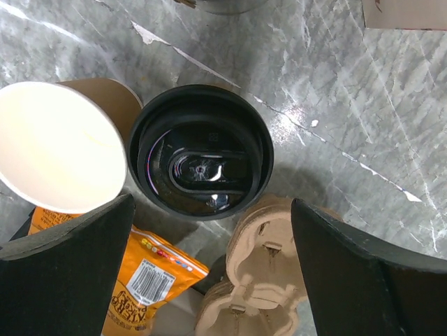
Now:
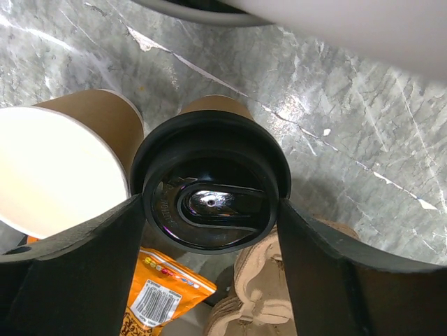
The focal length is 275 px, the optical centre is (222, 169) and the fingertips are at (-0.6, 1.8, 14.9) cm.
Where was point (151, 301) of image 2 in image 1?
[146, 280]
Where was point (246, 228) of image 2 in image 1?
[233, 191]
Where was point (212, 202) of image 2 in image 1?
[201, 169]
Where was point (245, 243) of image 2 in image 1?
[232, 209]
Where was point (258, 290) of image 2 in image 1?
[248, 274]
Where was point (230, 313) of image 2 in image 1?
[222, 296]
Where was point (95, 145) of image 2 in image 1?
[97, 121]
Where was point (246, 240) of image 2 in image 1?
[233, 205]
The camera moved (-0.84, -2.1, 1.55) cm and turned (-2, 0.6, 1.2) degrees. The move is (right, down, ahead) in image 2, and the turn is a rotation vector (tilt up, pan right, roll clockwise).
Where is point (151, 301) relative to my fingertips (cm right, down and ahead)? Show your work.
In image 1: (146, 280)
Lens distortion: small
Corrected for the turn = (146, 280) rotated by (2, -0.6, -1.2) degrees = (146, 271)
Disparity in y = 271 − 301 = -30 px
Pixels from centre = 271 − 169 = 102 px
Depth = (focal length × move down − pixels from centre × move ahead) / disparity = (275 × (-2.1) − 102 × 1.55) / (-30) = (-577.5 − 158.1) / (-30) = -735.6 / (-30) = 24.5 cm
Right of the camera = (x − centre x) × depth / focal length = (151 − 222) × 24.5 / 275 = -6.3 cm
Down from the camera = (y − centre y) × depth / focal length = (301 − 169) × 24.5 / 275 = 11.8 cm
Offset = (right, down, depth) − fingertips = (-6.3, 11.8, 24.5) − (-0.6, 1.8, 14.9) = (-5.7, 10.0, 9.6) cm
Between the fingers? no
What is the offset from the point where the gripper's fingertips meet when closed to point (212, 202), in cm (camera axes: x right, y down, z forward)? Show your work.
In image 1: (201, 169)
Lens distortion: small
Corrected for the turn = (201, 169) rotated by (2, -0.6, -1.2) degrees = (198, 160)
Disparity in y = 160 − 202 = -42 px
Pixels from centre = 160 − 169 = -9 px
Depth = (focal length × move down − pixels from centre × move ahead) / disparity = (275 × (-2.1) − (-9) × 1.55) / (-42) = (-577.5 − (-13.95)) / (-42) = -563.55 / (-42) = 13.4 cm
Right of the camera = (x − centre x) × depth / focal length = (212 − 222) × 13.4 / 275 = -0.5 cm
Down from the camera = (y − centre y) × depth / focal length = (202 − 169) × 13.4 / 275 = 1.6 cm
Offset = (right, down, depth) − fingertips = (-0.5, 1.6, 13.4) − (-0.6, 1.8, 14.9) = (0.1, -0.2, -1.5) cm
Between the fingers? maybe
